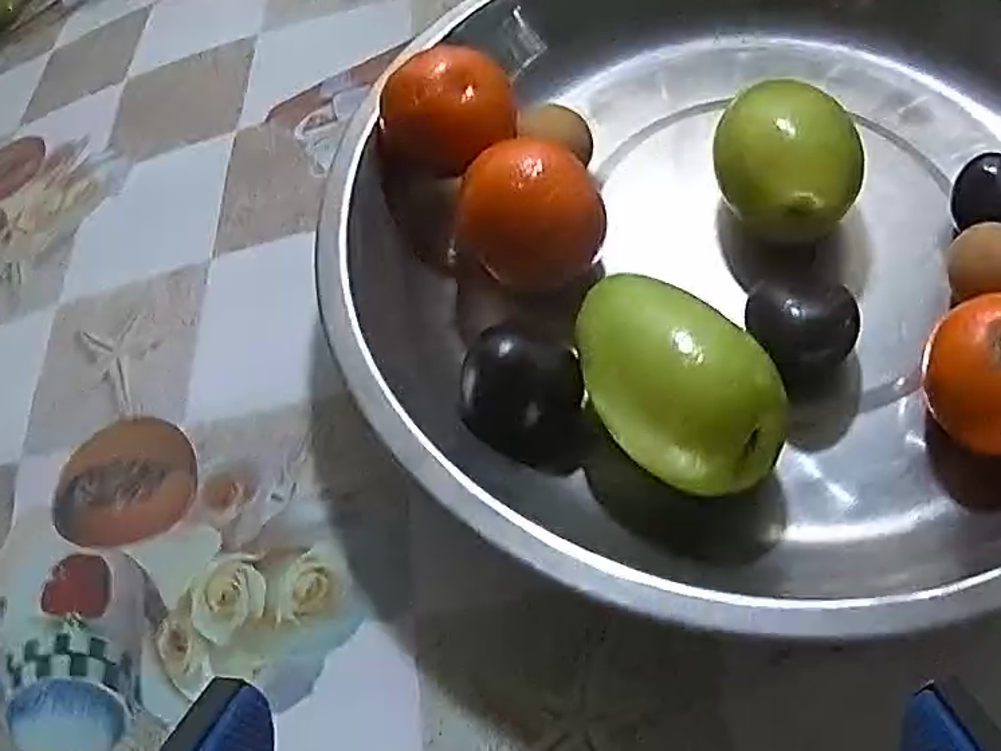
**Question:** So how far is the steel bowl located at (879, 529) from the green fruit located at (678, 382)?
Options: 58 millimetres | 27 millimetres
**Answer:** 58 millimetres

